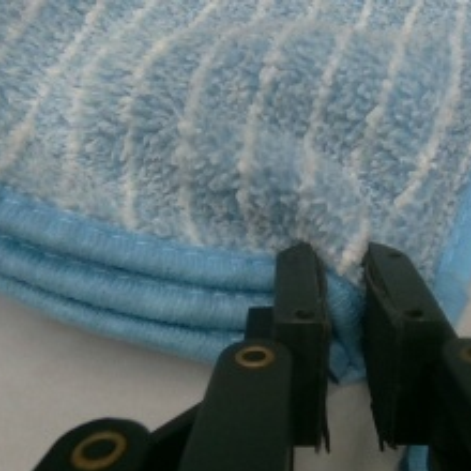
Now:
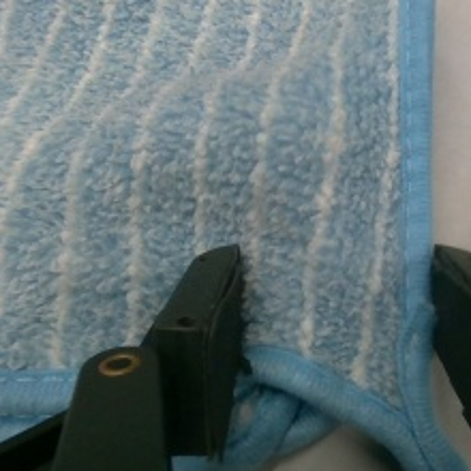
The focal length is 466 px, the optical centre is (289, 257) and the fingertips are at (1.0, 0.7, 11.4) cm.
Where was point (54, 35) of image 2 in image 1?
out of view
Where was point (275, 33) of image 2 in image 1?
[389, 7]
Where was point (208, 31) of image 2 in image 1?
out of view
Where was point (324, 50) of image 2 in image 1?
[443, 34]
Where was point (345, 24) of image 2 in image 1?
[461, 22]
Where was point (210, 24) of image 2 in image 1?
out of view
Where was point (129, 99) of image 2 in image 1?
[255, 27]
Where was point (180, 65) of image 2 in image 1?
[300, 15]
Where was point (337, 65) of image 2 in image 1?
[456, 52]
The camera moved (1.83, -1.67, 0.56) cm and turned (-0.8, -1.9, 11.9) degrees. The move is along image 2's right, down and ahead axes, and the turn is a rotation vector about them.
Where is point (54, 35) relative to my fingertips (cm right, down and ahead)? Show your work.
Same point in image 1: out of view, so can't triangulate
Depth ≈ 12.7 cm
Right of the camera = (x - centre x) * depth / focal length = (54 - 289) * 12.7 / 466 = -6.4 cm
Down from the camera = (y - centre y) * depth / focal length = (35 - 257) * 12.7 / 466 = -6.1 cm
From the fingertips = (right, down, depth) - fingertips = (-6.4, -6.1, 12.7) - (1.0, 0.7, 11.4) = (-7.4, -6.8, 1.3) cm
Would closing now pinch that exact spot? no
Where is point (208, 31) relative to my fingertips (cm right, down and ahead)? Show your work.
Same point in image 1: out of view, so can't triangulate
Depth ≈ 12.2 cm
Right of the camera = (x - centre x) * depth / focal length = (208 - 289) * 12.2 / 466 = -2.1 cm
Down from the camera = (y - centre y) * depth / focal length = (31 - 257) * 12.2 / 466 = -5.9 cm
From the fingertips = (right, down, depth) - fingertips = (-2.1, -5.9, 12.2) - (1.0, 0.7, 11.4) = (-3.1, -6.6, 0.8) cm
Would closing now pinch that exact spot? no
